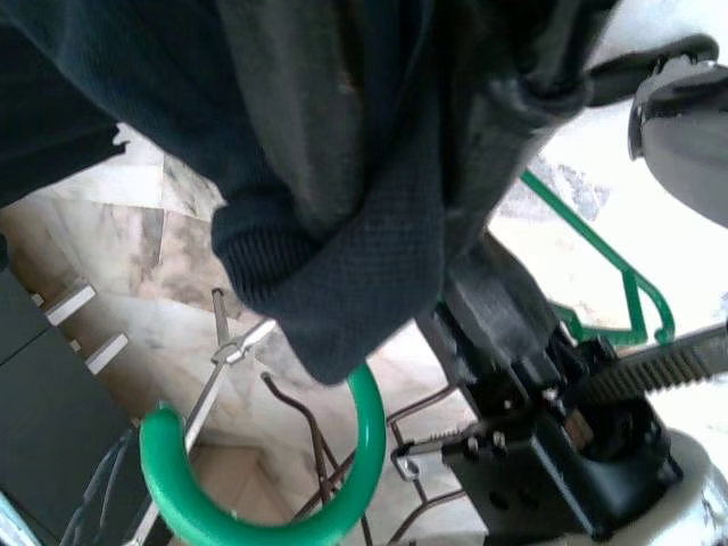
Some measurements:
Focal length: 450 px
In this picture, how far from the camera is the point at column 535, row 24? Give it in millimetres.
Around 75 mm.
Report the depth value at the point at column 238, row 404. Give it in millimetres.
Around 1485 mm.
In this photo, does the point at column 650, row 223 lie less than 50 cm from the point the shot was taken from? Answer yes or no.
No.
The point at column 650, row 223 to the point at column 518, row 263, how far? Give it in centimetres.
Around 84.2 cm.
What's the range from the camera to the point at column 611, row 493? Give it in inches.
Around 5.1 in.
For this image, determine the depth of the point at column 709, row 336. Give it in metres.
Around 0.130 m.
